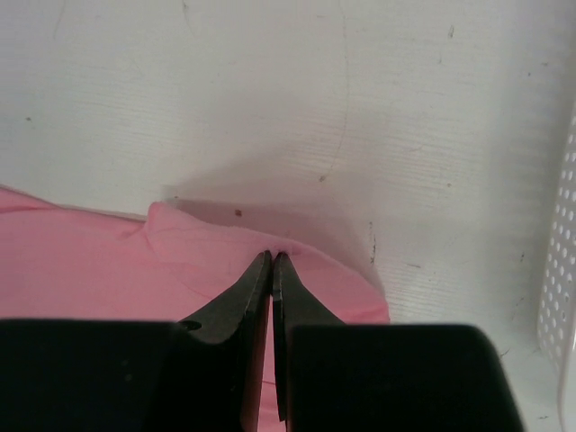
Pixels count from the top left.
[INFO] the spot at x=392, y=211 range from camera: 26.3 cm
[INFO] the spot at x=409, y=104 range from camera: 24.7 cm
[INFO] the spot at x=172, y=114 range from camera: 28.2 cm
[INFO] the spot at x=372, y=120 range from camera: 25.4 cm
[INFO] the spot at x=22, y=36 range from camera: 29.3 cm
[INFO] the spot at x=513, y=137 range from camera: 23.8 cm
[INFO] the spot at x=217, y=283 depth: 30.6 cm
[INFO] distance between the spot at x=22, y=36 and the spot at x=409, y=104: 32.1 cm
